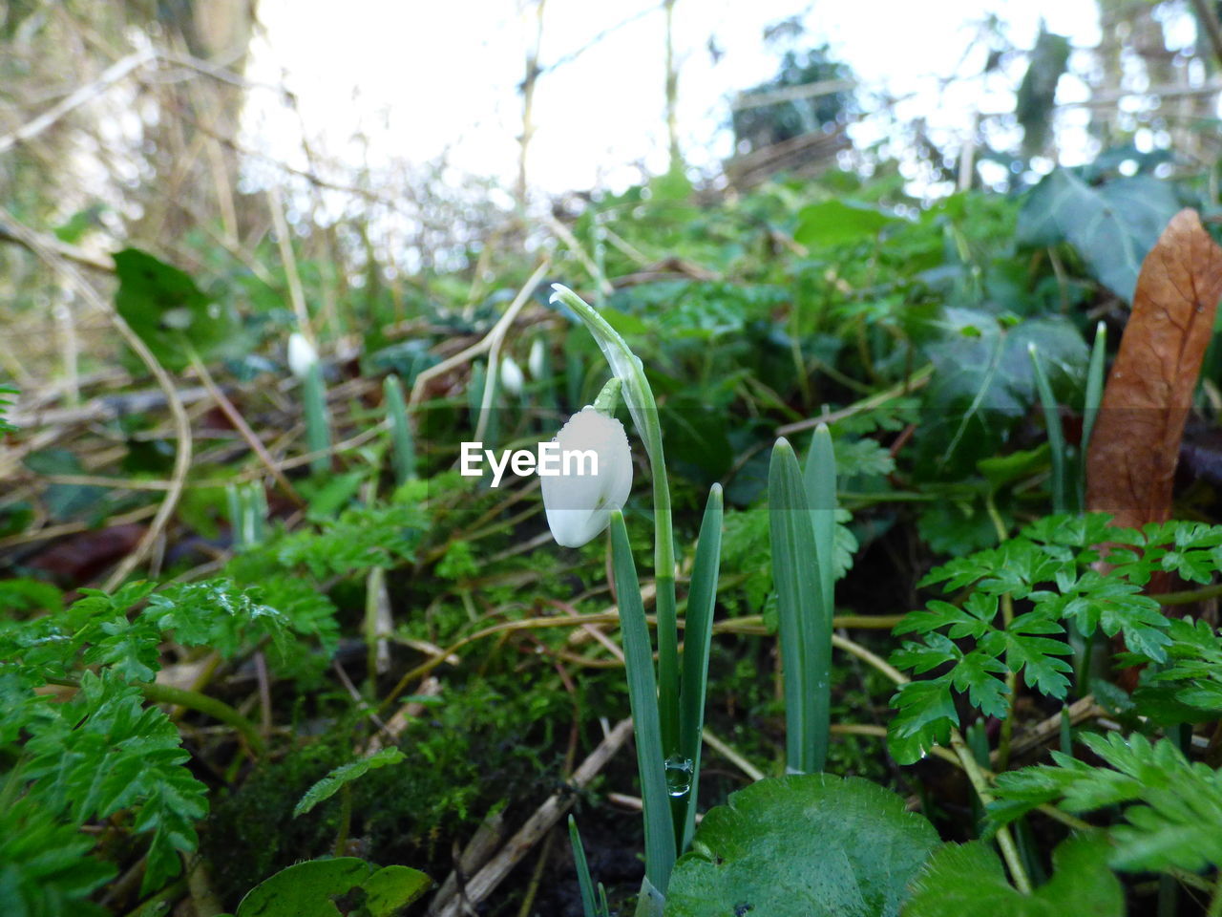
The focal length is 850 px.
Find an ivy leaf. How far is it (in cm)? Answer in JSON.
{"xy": [168, 309], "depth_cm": 34.2}
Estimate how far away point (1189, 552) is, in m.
0.15
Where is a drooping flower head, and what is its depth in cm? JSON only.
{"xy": [587, 489], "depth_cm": 12.0}
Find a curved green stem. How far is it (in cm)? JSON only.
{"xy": [663, 504], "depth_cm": 12.8}
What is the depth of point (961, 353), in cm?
22.6
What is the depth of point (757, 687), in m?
0.21
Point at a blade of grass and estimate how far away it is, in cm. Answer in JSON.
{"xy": [644, 708], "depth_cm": 13.0}
